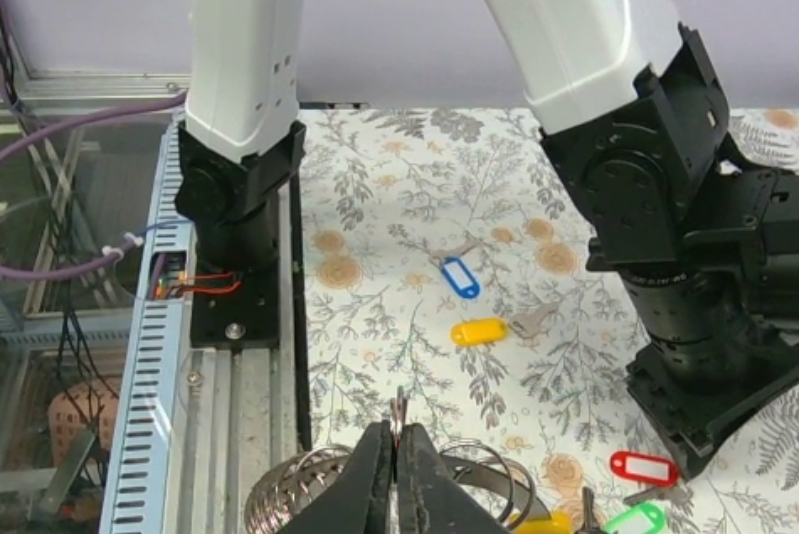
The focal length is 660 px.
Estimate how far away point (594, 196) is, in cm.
30.6
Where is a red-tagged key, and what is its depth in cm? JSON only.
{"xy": [636, 467], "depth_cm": 48.2}
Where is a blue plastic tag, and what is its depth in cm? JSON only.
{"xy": [460, 278], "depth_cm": 58.2}
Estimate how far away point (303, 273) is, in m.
0.59
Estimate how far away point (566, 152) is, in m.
0.30
